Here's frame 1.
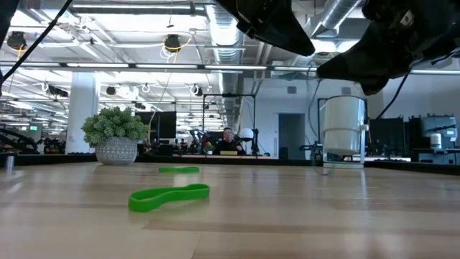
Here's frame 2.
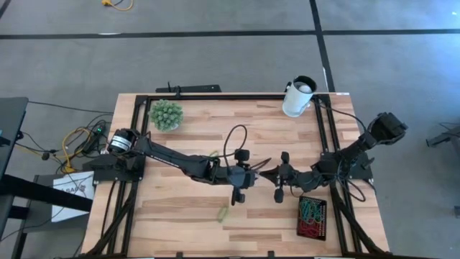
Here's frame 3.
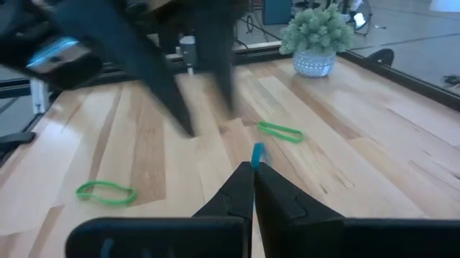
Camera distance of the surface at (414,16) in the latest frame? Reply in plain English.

The surface at (414,16) in the latest frame has a depth from the camera of 401.6 cm.

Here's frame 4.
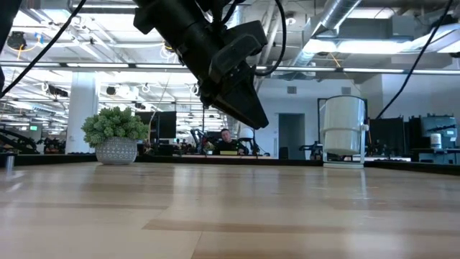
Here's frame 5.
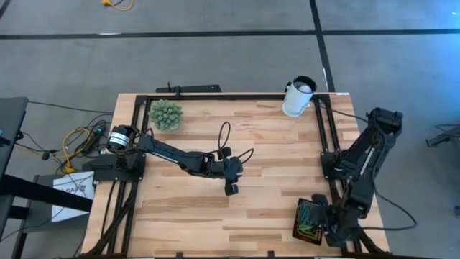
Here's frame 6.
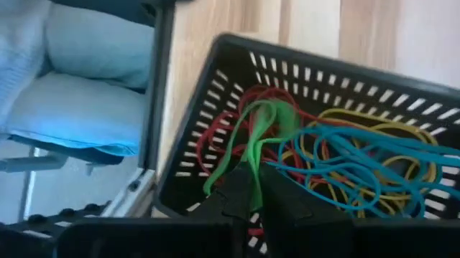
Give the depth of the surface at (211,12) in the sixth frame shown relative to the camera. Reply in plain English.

Measured from the camera, the surface at (211,12) in the sixth frame shown is 20.6 cm away.

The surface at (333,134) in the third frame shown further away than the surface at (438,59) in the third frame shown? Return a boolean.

false

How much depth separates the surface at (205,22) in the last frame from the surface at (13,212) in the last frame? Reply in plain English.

The distance from the camera to the surface at (13,212) in the last frame exceeds that to the surface at (205,22) in the last frame by 102.0 cm.

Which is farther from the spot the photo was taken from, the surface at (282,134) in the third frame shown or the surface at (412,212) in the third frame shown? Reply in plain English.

As for the surface at (282,134) in the third frame shown and the surface at (412,212) in the third frame shown, the farther away is the surface at (282,134) in the third frame shown.

